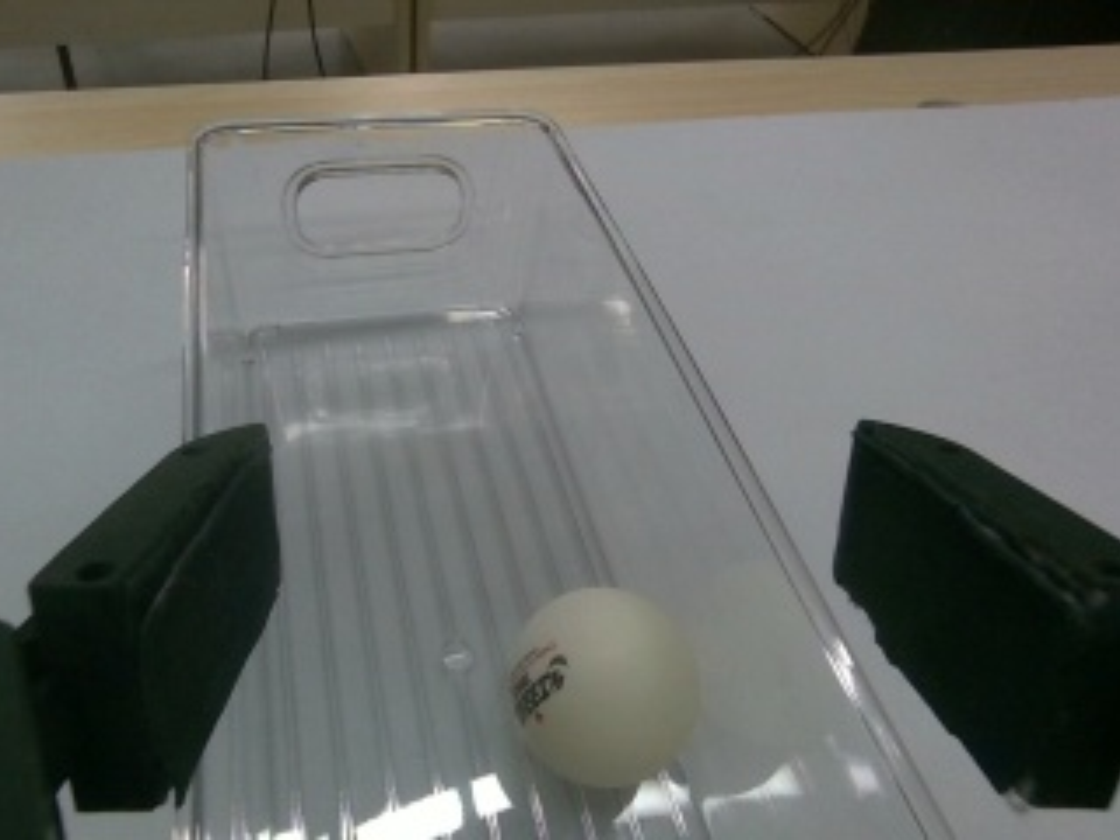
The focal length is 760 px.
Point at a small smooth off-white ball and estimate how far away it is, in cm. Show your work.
Position in the image: (603, 677)
Edges: (603, 589), (603, 785)
Apparent span = 785 - 589 = 196 px
Actual span: about 3.9 cm
Distance = focal length * actual span / apparent span = 760 * 3.9 / 196 = 15.1 cm
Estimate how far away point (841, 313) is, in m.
0.29
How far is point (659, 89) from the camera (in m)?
0.43
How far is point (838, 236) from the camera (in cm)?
31.6
